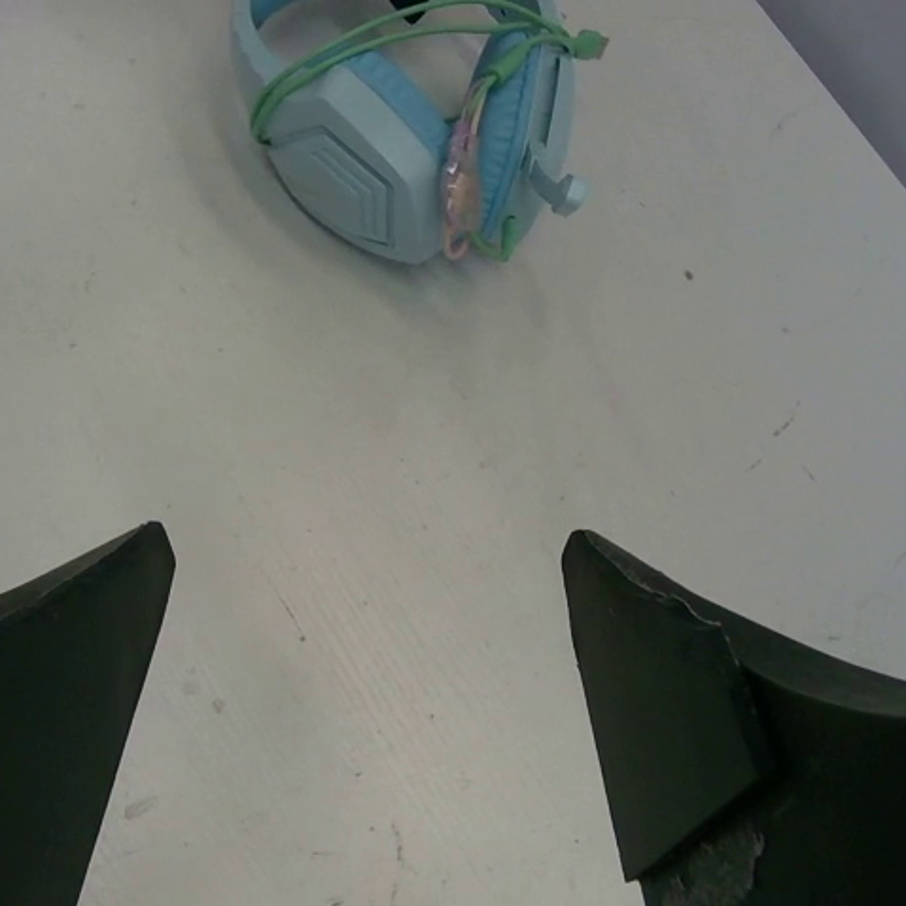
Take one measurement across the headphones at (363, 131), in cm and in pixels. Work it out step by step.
Actual size ~ 16.0 cm
Edges: (252, 131), (570, 131)
Size in pixels = 570 - 252 = 318 px
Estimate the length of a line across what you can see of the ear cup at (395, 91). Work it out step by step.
Actual size ~ 5.5 cm
Edges: (361, 55), (445, 142)
Size in pixels = sqrt((445 - 361)**2 + (142 - 55)**2) = 121 px
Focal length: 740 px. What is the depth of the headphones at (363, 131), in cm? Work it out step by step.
Distance = focal length * actual size / size in pixels = 740 * 16.0 / 318 = 37.2 cm
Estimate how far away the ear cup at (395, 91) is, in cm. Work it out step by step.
Distance = focal length * actual size / size in pixels = 740 * 5.5 / 121 = 33.6 cm
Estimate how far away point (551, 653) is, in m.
0.379
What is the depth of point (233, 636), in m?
0.346
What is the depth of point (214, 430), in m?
0.372
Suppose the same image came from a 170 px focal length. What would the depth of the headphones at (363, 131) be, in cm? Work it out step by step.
Distance = focal length * actual size / size in pixels = 170 * 16.0 / 318 = 8.6 cm
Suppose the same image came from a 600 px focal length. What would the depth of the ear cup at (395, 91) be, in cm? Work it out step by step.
Distance = focal length * actual size / size in pixels = 600 * 5.5 / 121 = 27.3 cm
